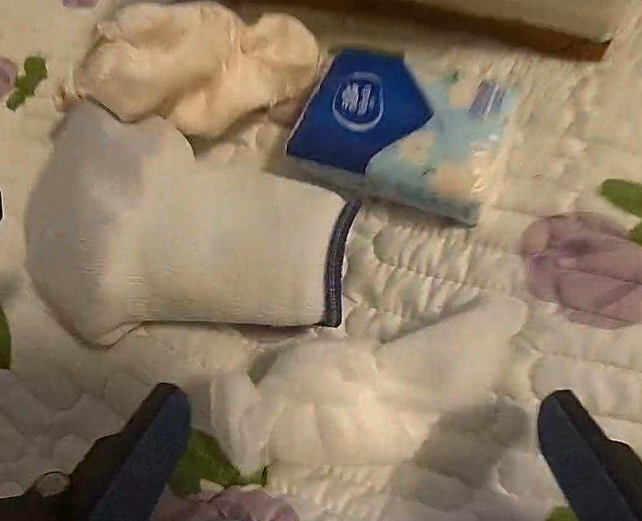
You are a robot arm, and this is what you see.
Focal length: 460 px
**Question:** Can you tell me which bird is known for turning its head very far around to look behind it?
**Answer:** The owl

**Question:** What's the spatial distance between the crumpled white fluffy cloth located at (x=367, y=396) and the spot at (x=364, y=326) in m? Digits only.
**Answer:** 0.037

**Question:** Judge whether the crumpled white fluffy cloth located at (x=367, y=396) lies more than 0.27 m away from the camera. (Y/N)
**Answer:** N

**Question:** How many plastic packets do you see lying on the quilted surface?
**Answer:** One

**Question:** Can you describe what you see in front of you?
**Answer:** I see a quilted white bedspread with purple flowers and green leaves. On it lie a white knitted item with a dark blue edge, a crumpled cream fabric piece, a blue plastic packet and a crumpled thin white item. My dark gripper fingers show at the bottom corners.

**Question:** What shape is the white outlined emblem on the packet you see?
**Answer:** Round

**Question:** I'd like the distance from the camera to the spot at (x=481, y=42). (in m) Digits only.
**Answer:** 0.183

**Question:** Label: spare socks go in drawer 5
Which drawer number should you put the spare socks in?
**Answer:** Drawer 5

